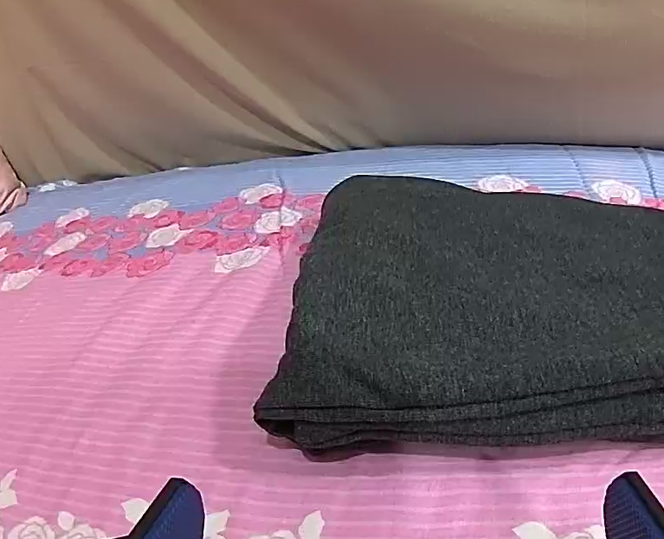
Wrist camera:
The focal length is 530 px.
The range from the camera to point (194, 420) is 22.5 cm.
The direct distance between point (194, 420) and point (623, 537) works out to 18.2 cm.
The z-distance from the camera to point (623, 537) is 9.2 cm.
